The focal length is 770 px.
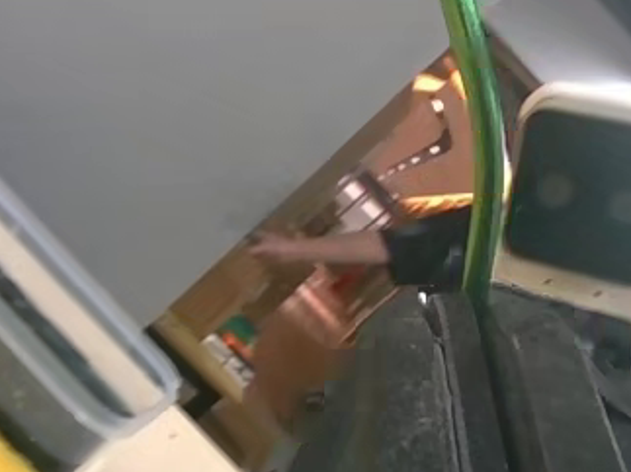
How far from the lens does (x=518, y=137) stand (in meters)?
0.192

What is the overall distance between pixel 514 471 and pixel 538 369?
0.012m

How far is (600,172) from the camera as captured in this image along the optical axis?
0.181 meters

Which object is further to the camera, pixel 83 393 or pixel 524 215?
pixel 83 393

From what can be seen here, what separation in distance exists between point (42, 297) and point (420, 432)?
479mm

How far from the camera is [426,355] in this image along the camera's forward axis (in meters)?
0.073

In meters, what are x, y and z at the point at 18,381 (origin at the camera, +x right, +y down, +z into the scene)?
(-0.138, 0.068, 0.370)

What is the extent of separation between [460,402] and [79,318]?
47.1 centimetres

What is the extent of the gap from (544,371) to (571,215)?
0.403 feet

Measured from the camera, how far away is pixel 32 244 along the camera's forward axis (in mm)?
511

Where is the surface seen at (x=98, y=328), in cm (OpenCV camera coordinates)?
(-13.8, 6.0, 50.8)

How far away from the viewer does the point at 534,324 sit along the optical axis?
0.258 ft

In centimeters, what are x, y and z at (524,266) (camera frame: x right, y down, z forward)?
(5.4, 0.8, 19.6)

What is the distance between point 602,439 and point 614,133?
0.133 metres

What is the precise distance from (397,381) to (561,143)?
13.1 cm

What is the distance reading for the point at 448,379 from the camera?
71mm

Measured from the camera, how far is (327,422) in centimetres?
6.9

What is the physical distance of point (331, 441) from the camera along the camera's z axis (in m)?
0.067

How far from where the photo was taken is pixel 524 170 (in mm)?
190
